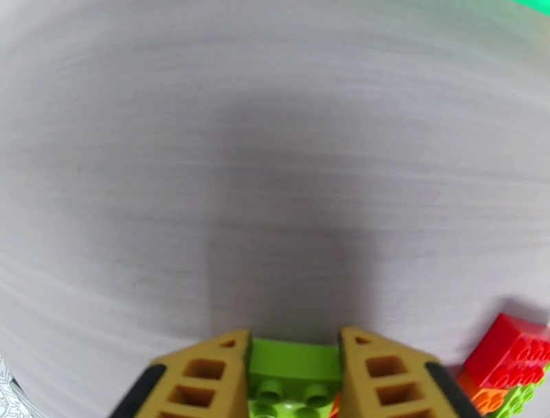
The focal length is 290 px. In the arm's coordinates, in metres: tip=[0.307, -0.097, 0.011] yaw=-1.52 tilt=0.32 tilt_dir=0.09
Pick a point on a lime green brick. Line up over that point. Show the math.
Lime green brick: at (294, 365)
Where the gripper would land: (294, 340)
Gap right in the picture ≈ -0.001 m
Gap up in the picture ≈ 0.000 m
Picture right, in the arm's axes = (cos(yaw), sin(yaw)) = (cos(-1.52), sin(-1.52)) = (0.051, -0.999)
Picture up, in the arm's axes = (-sin(yaw), cos(yaw)) = (0.999, 0.051)
Move = gap right × picture right + gap up × picture up = -0.001 × (0.051, -0.999) + 0.000 × (0.999, 0.051) = (0.000, 0.001) m
Target = tip + move = (0.307, -0.097) + (0.000, 0.001) = (0.307, -0.096) m
Length of the move = √(0.000² + 0.001²) = 0.001 m
Already lined up (within 0.02 m)? 0.001 < 0.02, so yes
